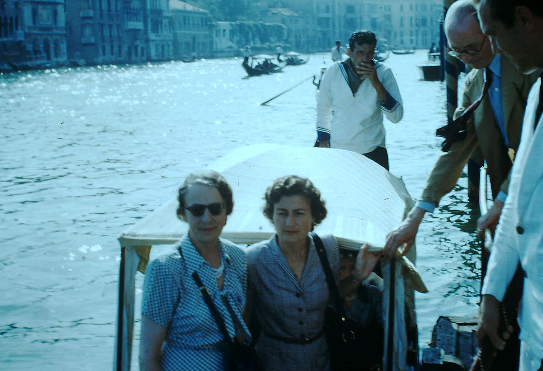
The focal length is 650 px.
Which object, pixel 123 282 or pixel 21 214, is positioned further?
pixel 21 214

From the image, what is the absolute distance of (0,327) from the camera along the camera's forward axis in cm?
698

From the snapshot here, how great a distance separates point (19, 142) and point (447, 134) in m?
19.8

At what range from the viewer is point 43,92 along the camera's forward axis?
4184 centimetres

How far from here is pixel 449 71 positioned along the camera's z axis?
1007cm

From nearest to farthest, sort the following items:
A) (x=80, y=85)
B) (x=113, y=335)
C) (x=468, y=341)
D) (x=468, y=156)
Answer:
(x=468, y=156)
(x=468, y=341)
(x=113, y=335)
(x=80, y=85)

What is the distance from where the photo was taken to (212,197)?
2.76 metres

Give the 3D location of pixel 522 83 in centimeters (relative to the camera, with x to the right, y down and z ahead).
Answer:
(109, -44, 284)

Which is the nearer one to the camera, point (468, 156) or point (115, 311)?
point (468, 156)

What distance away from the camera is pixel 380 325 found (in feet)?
10.7

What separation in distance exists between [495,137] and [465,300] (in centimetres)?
360

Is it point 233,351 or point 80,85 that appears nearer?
point 233,351

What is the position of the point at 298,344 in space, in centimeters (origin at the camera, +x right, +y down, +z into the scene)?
(12, 70, 286)

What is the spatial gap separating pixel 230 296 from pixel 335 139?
308 centimetres

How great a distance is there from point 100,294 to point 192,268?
5.42 meters

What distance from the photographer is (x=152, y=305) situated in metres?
2.54

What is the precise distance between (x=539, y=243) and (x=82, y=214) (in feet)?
34.5

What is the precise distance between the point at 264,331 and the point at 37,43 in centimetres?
8046

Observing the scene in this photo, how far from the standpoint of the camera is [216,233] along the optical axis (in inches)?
108

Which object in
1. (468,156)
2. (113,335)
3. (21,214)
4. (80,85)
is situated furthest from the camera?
(80,85)

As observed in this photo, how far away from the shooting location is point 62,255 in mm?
9211

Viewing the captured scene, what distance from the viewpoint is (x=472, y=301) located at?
6.15 metres

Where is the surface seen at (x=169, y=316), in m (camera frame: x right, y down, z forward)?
(-0.40, 0.52, 2.58)
